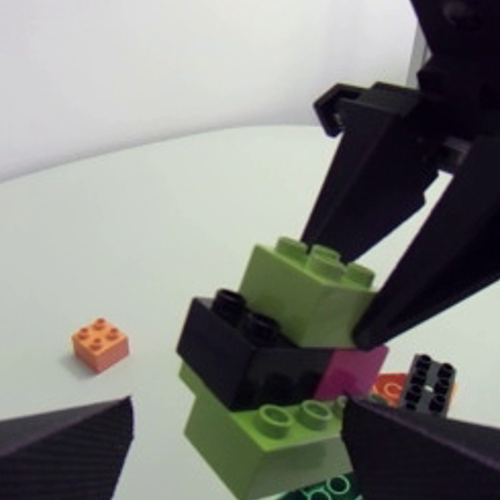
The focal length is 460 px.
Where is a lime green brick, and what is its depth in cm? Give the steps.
Position in the image: (301, 288)
Endpoints: (248, 268), (360, 317)
Apparent size = √((360 - 248)² + (317 - 268)²) = 122 px
Physical size ≈ 3.5 cm
Depth = focal length · physical size / apparent size = 460 · 3.5 / 122 = 13.2 cm
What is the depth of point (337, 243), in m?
0.163
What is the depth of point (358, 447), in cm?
10.8
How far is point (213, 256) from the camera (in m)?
0.477
